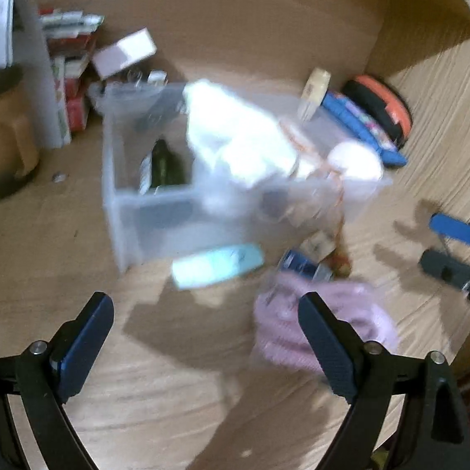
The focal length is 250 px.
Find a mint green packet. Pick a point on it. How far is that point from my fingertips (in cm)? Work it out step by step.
Where the fingertips would meet: pixel (205, 293), depth ≈ 13.1 cm
Mint green packet: pixel (218, 265), depth ≈ 18.2 cm
Forward = object depth - fingertip depth = 18.2 - 13.1 = 5.1 cm
Right of the fingertips ≈ 0.9 cm
Down from the fingertips ≈ -0.7 cm
Distance = √(forward² + right² + down²) = √(5.1² + 0.9² + (-0.7)²) = 5.2 cm
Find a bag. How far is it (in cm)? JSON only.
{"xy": [363, 319], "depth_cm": 15.3}
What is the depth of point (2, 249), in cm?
16.5
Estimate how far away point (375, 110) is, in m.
0.329
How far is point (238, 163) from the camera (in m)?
0.143
